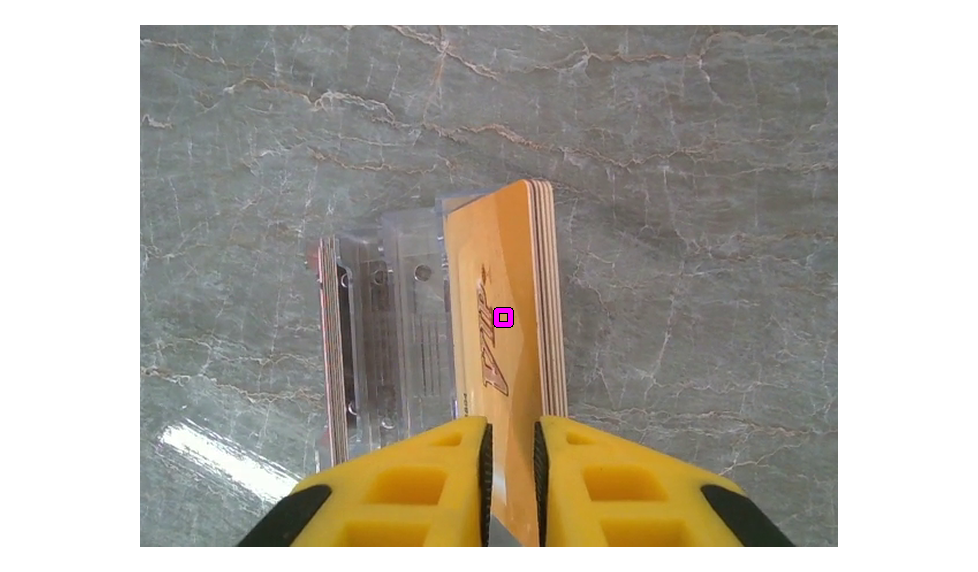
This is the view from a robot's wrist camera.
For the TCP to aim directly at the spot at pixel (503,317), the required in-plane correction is 0.3 centimetres to the left and 1.3 centimetres up.
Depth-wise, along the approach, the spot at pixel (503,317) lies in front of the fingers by 2.5 centimetres.
